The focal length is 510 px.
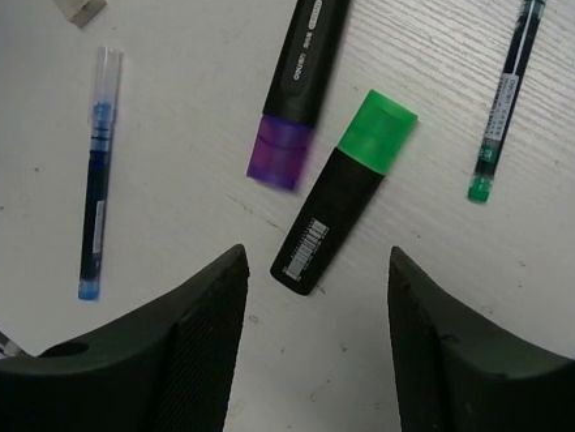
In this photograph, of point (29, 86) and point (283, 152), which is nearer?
point (283, 152)

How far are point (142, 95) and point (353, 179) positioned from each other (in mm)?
129

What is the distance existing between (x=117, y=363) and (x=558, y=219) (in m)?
0.213

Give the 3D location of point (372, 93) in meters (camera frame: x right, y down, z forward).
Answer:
(0.040, -0.057, 0.234)

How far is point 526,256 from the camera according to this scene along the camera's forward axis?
229 millimetres

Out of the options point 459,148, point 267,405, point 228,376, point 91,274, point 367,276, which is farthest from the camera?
point 91,274

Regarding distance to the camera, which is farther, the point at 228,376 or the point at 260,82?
the point at 260,82

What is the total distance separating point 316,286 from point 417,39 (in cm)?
13.2

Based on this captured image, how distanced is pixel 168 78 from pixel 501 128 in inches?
6.84

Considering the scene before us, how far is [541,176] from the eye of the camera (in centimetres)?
22.4

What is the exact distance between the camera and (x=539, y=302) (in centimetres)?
23.0

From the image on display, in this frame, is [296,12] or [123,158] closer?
[296,12]

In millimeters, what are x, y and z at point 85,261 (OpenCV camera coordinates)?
(-113, 25, 300)

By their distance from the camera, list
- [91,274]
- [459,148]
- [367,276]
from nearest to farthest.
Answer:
[459,148], [367,276], [91,274]

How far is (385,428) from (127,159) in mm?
200

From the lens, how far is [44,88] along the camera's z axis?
306 millimetres

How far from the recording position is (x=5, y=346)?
33.4 centimetres

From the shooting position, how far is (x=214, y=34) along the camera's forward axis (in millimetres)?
269

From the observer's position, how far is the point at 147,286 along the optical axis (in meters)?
0.297

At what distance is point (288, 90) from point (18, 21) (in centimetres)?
17.7

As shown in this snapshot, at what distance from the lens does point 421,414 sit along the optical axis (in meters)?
0.090

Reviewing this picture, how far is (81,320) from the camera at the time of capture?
314 millimetres

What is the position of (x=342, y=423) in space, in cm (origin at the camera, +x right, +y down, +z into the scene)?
(2.9, 10.8, 26.8)
